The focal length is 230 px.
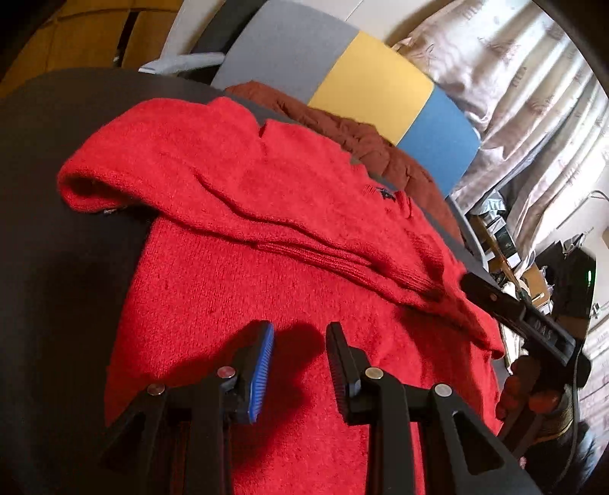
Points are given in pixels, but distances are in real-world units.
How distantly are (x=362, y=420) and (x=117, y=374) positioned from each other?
10.2cm

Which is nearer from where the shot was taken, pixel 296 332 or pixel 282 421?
pixel 282 421

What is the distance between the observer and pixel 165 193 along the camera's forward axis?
111 mm

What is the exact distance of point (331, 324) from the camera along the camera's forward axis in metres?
0.113

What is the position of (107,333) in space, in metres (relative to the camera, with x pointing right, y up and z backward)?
(-0.097, -0.035, -0.084)

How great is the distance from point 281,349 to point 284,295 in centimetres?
3.3

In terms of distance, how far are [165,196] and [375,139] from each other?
608 millimetres

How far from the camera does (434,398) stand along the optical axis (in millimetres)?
60

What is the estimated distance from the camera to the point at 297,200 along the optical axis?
6.33 inches

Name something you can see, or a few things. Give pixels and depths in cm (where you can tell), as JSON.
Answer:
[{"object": "red sweater", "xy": [267, 289], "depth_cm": 13.4}, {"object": "sleeve", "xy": [236, 198], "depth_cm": 13.5}, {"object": "table", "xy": [57, 267]}]

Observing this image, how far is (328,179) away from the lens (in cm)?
20.7

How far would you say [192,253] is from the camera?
0.397ft

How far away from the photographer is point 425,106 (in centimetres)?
67.2

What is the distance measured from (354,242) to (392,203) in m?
0.180

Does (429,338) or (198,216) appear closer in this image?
(198,216)

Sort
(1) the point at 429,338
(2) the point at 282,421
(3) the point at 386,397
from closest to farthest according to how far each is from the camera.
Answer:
(3) the point at 386,397, (2) the point at 282,421, (1) the point at 429,338

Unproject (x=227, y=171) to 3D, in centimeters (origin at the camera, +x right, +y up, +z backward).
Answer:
(-4.9, 6.3, -14.4)

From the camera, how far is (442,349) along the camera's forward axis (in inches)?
7.02
